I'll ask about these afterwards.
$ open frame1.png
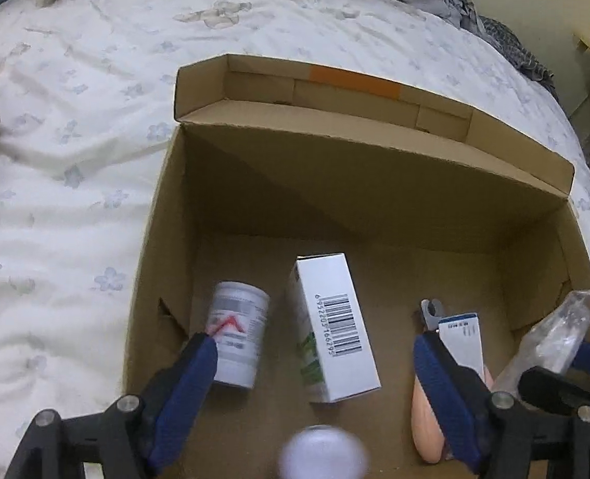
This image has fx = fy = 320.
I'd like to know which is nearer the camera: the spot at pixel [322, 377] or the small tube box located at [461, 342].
the spot at pixel [322, 377]
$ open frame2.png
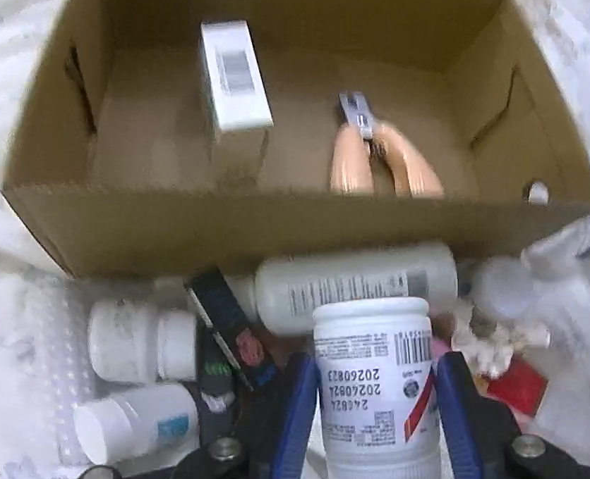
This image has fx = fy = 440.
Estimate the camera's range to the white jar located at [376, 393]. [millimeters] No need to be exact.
110 millimetres
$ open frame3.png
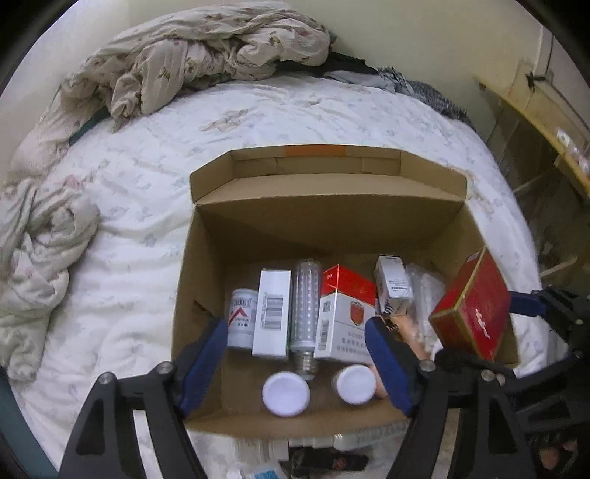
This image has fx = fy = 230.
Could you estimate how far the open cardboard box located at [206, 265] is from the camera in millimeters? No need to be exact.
202 millimetres
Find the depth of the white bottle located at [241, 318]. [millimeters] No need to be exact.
203 millimetres
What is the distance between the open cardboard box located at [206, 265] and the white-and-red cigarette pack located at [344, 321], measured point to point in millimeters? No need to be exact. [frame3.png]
136 millimetres
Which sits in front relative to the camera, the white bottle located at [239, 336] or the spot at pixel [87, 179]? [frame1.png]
the white bottle located at [239, 336]
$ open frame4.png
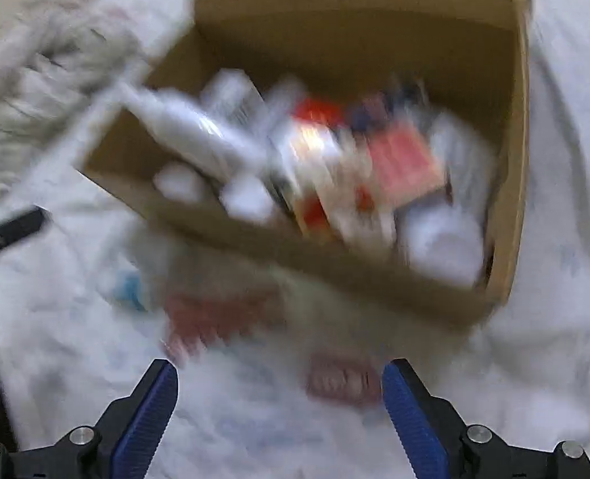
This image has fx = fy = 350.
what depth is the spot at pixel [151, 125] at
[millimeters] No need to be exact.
223 millimetres
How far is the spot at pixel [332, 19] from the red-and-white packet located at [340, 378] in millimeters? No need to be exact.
252 millimetres
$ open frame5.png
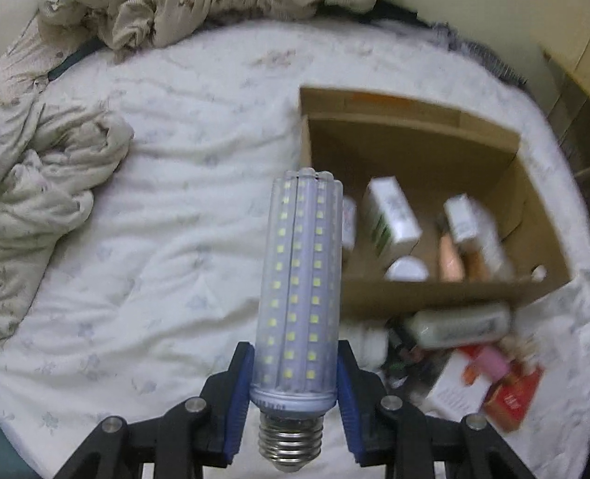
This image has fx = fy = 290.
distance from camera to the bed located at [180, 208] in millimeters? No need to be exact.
331 millimetres
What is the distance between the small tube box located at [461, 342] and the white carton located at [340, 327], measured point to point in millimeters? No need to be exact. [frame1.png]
86 millimetres
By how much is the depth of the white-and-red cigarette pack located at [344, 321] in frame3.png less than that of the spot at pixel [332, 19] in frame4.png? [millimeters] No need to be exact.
34 millimetres
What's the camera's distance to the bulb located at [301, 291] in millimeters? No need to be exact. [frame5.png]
109 millimetres
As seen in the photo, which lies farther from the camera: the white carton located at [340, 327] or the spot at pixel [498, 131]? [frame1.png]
the spot at pixel [498, 131]
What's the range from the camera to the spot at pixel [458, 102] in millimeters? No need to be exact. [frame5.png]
512 millimetres
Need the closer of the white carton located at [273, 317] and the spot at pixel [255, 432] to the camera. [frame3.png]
the spot at pixel [255, 432]
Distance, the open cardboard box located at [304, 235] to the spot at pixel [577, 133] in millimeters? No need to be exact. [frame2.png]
168 millimetres
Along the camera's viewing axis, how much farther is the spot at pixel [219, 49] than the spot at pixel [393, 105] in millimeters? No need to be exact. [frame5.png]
209 millimetres
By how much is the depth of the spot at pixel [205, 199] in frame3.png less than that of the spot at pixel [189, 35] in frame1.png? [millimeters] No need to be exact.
168 millimetres
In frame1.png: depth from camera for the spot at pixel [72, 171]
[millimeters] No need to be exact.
229 millimetres
